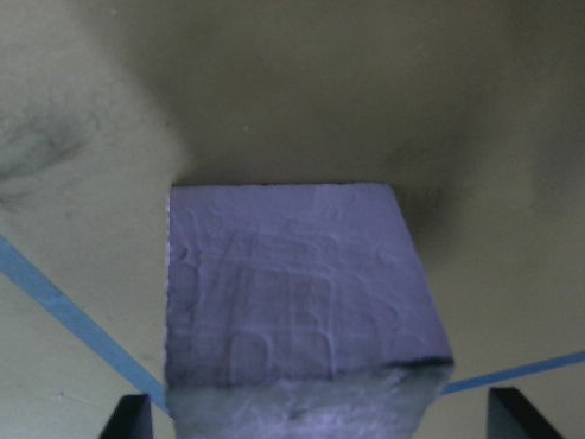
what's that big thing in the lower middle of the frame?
It's a purple block with a slightly wrinkled top surface.
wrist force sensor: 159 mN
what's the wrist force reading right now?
159 mN
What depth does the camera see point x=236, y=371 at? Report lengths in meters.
0.114 meters
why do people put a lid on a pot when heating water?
The lid traps heat and steam, so the water boils sooner.
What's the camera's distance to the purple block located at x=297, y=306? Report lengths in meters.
0.125 meters
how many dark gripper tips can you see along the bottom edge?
There are two, one on the left and one on the right.
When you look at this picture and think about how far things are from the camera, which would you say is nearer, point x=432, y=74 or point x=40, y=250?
Point x=432, y=74
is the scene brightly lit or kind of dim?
It's fairly dim, with soft shadows across the surface.
